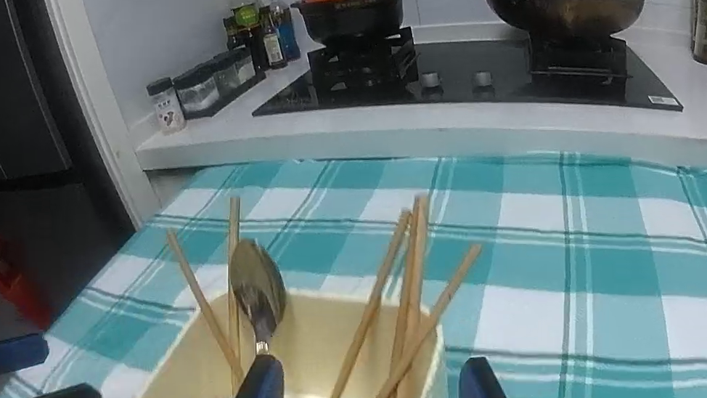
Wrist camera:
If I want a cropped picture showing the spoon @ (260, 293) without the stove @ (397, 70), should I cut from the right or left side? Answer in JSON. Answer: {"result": "right"}
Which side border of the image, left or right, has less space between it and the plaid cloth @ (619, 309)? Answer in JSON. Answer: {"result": "right"}
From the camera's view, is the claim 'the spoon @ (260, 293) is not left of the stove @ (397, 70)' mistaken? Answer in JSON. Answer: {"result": "yes"}
